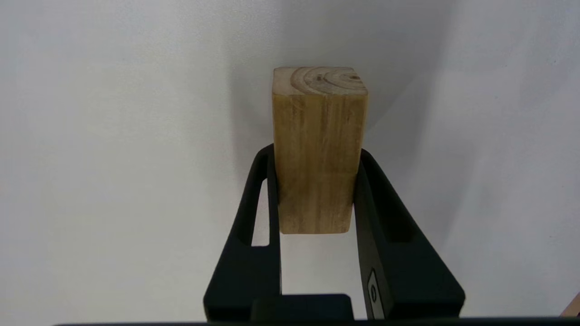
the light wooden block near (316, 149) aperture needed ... 3 centimeters
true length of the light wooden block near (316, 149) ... 6 centimeters
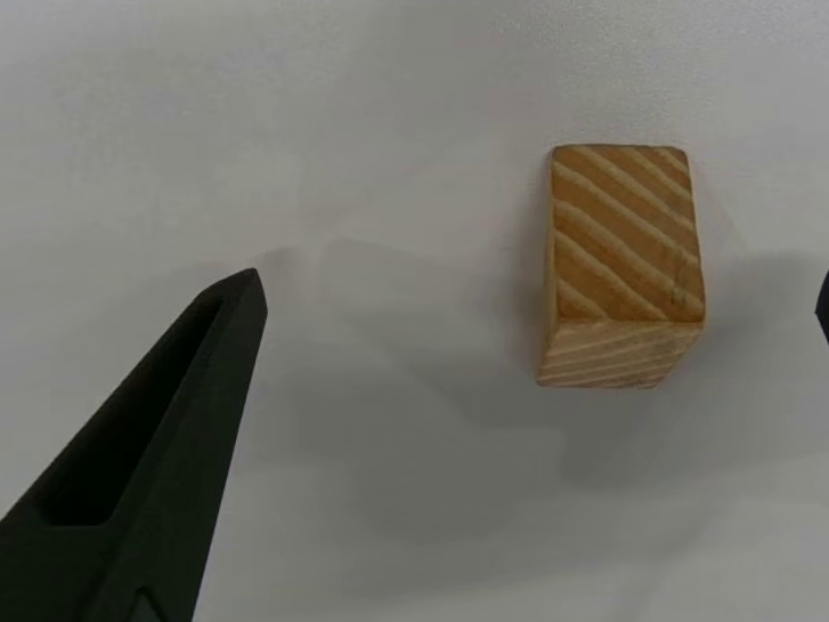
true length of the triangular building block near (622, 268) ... 5 centimeters
